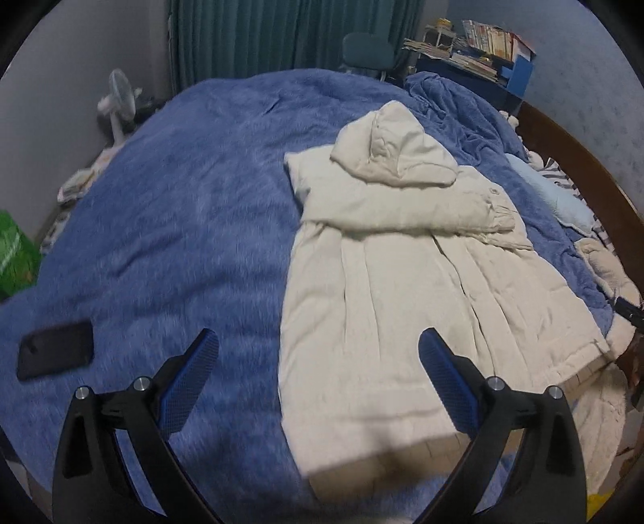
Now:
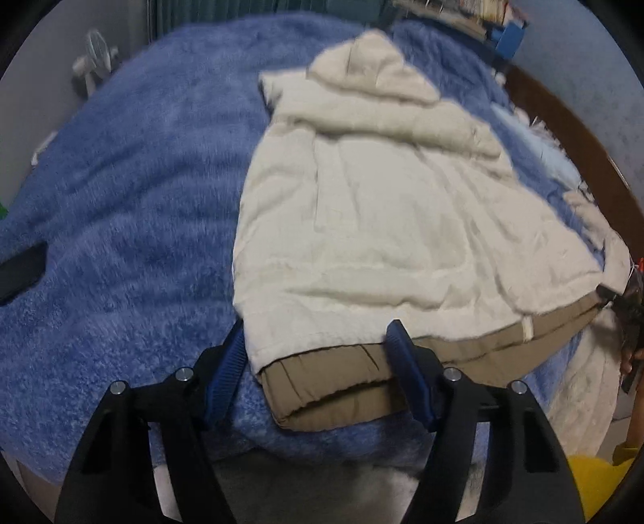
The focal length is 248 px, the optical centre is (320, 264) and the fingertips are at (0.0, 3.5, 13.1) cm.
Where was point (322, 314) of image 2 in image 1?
[349, 437]
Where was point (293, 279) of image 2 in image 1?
[327, 408]
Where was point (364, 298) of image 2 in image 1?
[380, 417]
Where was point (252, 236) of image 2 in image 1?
[293, 366]
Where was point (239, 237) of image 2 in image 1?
[282, 367]
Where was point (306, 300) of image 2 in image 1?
[337, 425]
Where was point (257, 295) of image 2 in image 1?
[301, 424]
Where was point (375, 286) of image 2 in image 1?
[390, 406]
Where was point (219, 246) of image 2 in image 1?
[265, 366]
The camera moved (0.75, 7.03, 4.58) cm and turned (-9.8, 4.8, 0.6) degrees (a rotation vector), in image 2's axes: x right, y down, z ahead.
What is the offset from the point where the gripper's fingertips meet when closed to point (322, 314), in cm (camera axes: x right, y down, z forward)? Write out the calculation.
Same point in image 1: (349, 437)
Lens distortion: too large to triangulate
Depth ≈ 13.1 cm
Right of the camera = (x − centre x) × depth / focal length = (322 − 320) × 13.1 / 248 = 0.1 cm
Down from the camera = (y − centre y) × depth / focal length = (314 − 264) × 13.1 / 248 = 2.6 cm
Offset = (right, down, depth) − fingertips = (0.1, 2.6, 13.1) − (0.0, 3.5, 13.1) = (0.1, -0.9, 0.0) cm
If I closed now, would that point be between the fingertips? yes
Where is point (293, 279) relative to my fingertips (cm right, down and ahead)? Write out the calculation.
Same point in image 1: (327, 408)
Lens distortion: too large to triangulate
Depth ≈ 14.8 cm
Right of the camera = (x − centre x) × depth / focal length = (293 − 320) × 14.8 / 248 = -1.6 cm
Down from the camera = (y − centre y) × depth / focal length = (279 − 264) × 14.8 / 248 = 0.9 cm
Offset = (right, down, depth) − fingertips = (-1.6, 0.9, 14.8) − (0.0, 3.5, 13.1) = (-1.6, -2.6, 1.7) cm
If I closed now, would that point be between the fingertips? no
